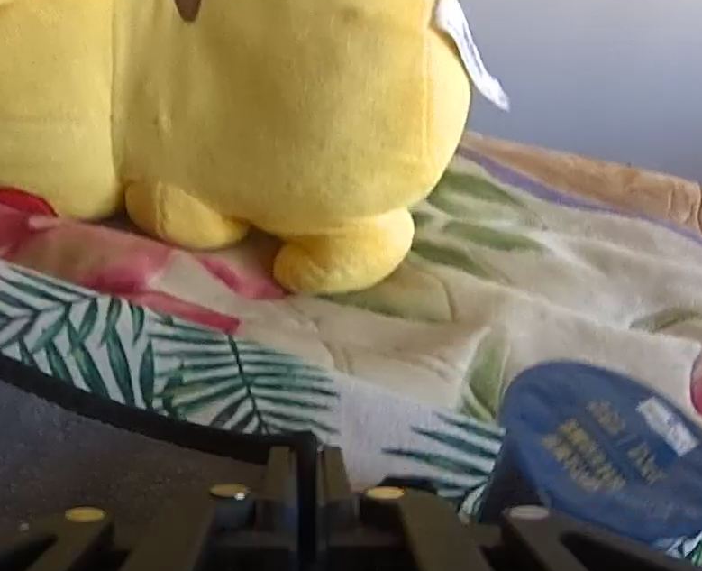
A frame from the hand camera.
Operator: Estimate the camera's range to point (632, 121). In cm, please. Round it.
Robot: approximately 127cm
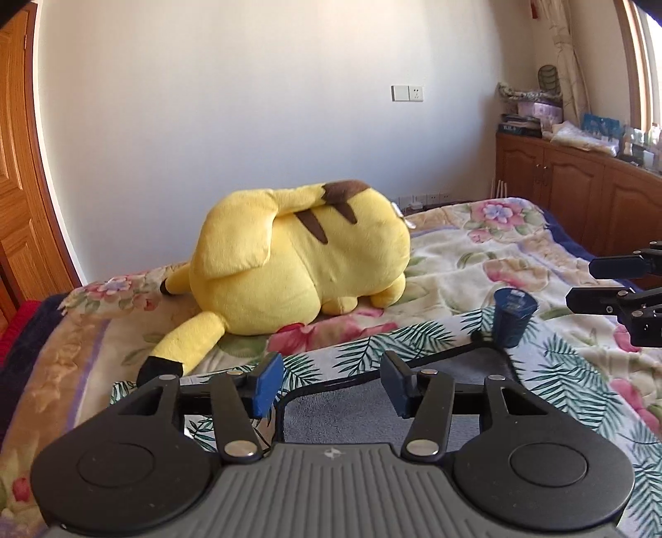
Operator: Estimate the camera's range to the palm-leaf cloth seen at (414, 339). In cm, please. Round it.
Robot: approximately 43cm
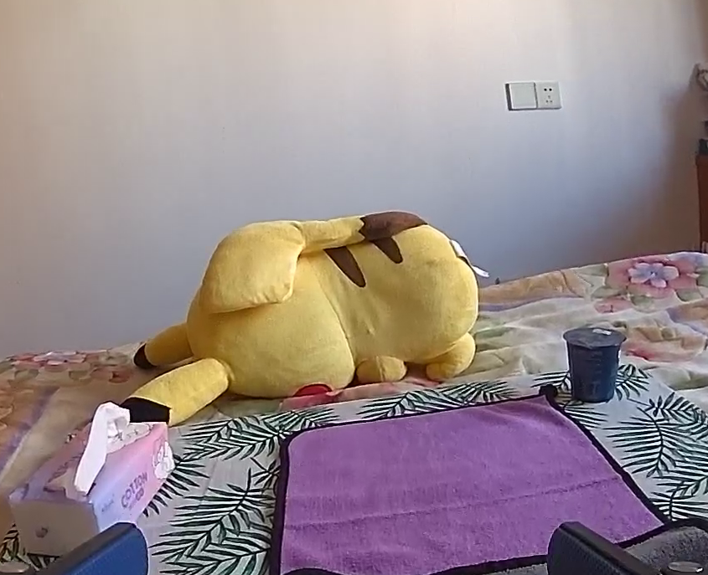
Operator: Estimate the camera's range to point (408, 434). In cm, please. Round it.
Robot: approximately 60cm
